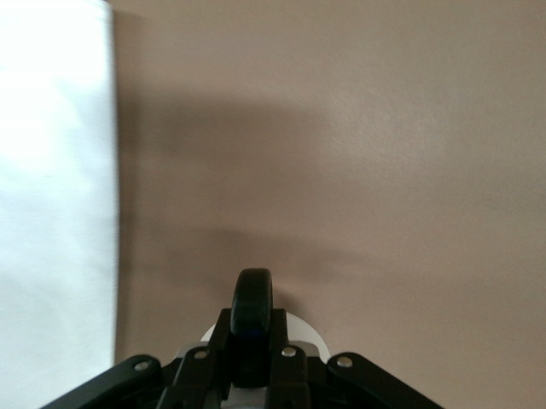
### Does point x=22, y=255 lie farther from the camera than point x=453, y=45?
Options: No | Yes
Yes

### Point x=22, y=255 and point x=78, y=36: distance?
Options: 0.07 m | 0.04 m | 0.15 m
0.15 m

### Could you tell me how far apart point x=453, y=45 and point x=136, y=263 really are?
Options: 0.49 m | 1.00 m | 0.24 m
0.24 m

